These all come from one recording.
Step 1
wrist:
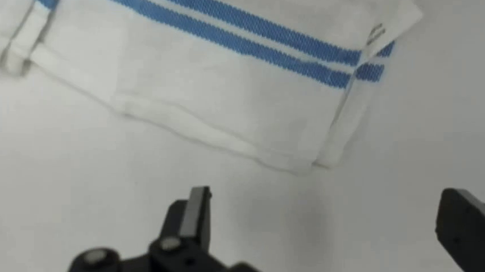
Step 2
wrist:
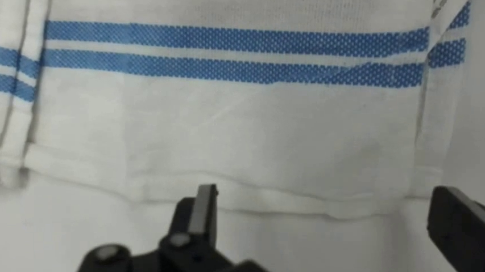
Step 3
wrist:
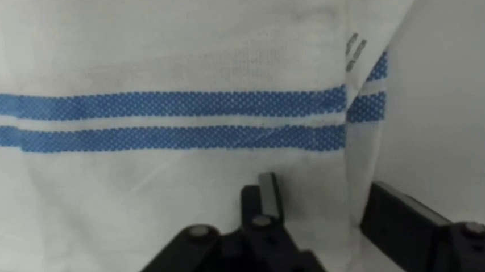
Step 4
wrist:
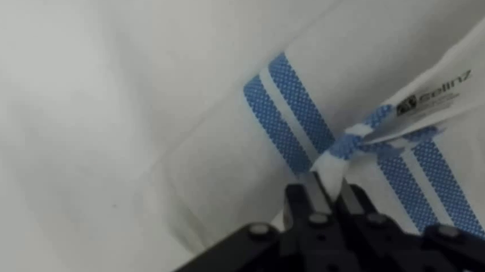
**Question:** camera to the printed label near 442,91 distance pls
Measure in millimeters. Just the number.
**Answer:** 177

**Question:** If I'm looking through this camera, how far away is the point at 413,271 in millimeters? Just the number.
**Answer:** 96

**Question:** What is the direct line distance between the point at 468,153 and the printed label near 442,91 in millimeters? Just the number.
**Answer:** 35

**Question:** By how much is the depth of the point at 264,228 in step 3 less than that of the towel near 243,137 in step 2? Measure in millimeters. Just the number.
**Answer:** 79

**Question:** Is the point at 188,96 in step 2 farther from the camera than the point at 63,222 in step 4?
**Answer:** no

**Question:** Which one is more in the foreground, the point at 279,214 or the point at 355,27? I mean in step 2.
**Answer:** point at 355,27

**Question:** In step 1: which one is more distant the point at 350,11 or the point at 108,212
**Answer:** point at 108,212

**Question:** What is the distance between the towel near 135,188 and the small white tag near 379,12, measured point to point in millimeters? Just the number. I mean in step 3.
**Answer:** 117

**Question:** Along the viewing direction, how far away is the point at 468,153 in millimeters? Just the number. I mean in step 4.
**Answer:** 190

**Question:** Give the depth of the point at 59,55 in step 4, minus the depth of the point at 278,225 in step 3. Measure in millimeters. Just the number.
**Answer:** 88

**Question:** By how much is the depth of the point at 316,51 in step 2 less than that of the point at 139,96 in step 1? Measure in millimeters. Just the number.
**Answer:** 93

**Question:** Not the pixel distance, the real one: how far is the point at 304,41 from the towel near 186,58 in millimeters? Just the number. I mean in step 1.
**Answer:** 74

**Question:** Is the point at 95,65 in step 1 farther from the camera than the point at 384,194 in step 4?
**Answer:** yes

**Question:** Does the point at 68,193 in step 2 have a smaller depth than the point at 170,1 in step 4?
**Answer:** no

